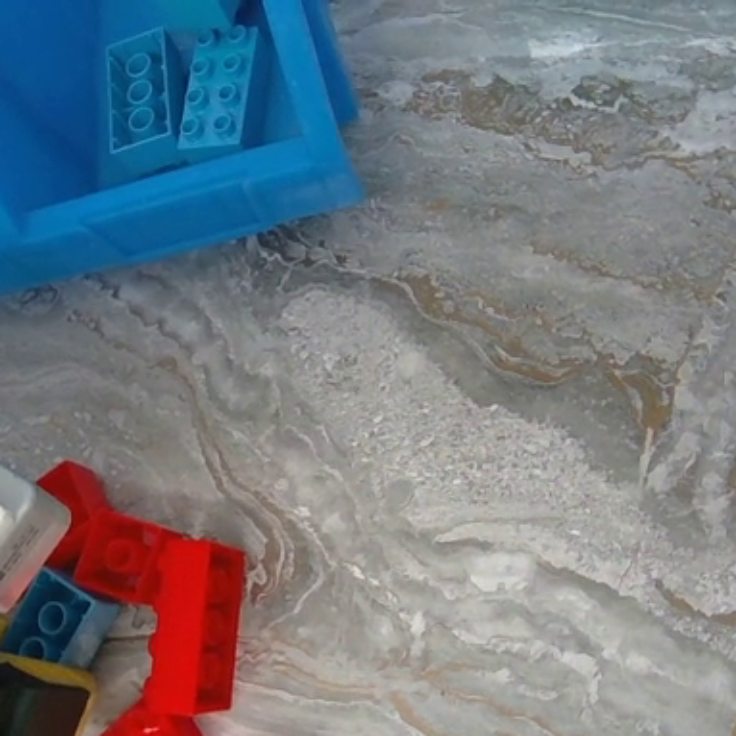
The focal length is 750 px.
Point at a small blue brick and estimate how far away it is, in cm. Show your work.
Pixel: (225, 97)
Endpoints: (186, 90), (265, 98)
Size in pixels = √((265 − 186)² + (98 − 90)²) = 79 px
Actual size ≈ 3.7 cm
Distance = focal length × actual size / size in pixels = 750 × 3.7 / 79 = 35.1 cm
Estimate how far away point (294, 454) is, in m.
0.316
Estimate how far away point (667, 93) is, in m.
0.311
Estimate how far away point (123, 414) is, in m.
0.344
